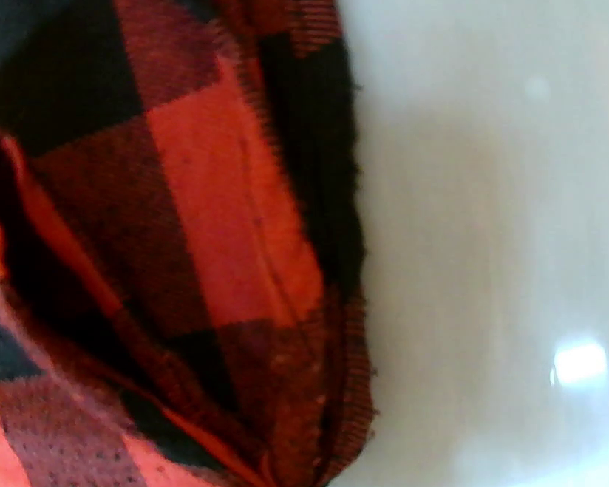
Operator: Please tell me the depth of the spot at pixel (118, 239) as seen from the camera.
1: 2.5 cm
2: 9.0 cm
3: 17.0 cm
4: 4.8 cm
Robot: 2
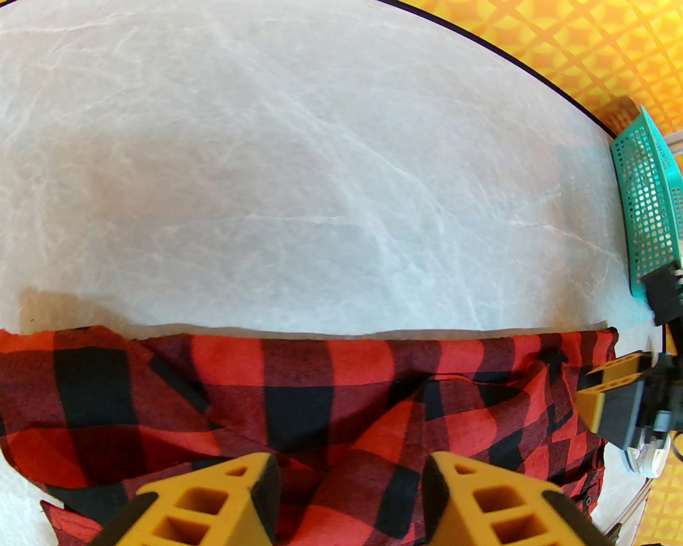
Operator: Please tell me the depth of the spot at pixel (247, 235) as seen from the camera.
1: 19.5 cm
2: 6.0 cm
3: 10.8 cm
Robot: 1
